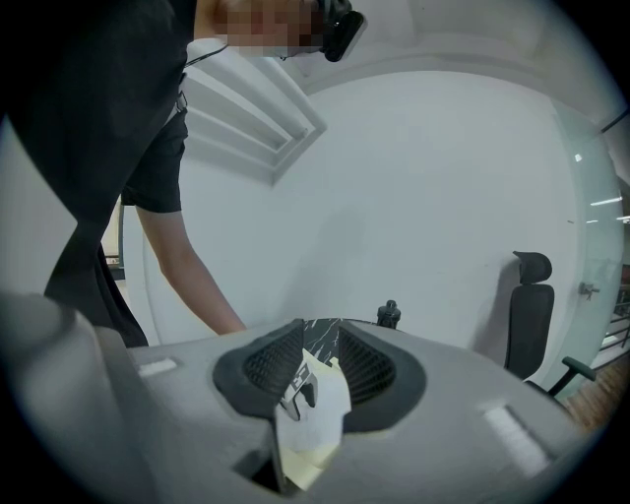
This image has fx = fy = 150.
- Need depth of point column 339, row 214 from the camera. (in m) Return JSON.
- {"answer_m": 1.00}
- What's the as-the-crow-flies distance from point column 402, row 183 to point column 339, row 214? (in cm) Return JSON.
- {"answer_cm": 45}
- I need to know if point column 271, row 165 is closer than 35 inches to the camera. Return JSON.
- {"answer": false}
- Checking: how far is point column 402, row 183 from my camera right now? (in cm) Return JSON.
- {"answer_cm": 80}
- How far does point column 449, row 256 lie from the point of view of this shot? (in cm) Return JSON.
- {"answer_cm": 67}
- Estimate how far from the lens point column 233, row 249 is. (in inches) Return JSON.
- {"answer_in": 42}
